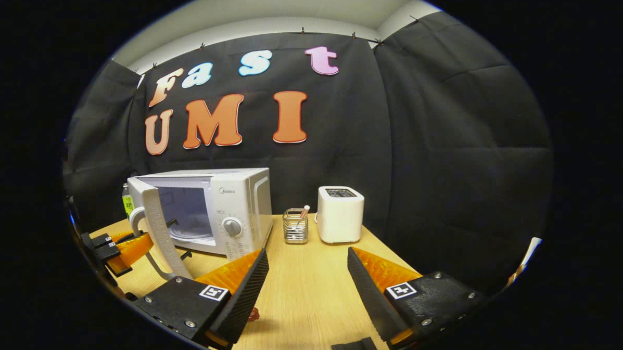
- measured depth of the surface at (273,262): 0.335 metres
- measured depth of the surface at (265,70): 0.684 metres
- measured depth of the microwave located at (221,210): 0.289 metres
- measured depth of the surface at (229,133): 0.696 metres
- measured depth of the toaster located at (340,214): 0.421 metres
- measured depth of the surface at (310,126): 0.744 metres
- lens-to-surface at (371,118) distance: 0.766 metres
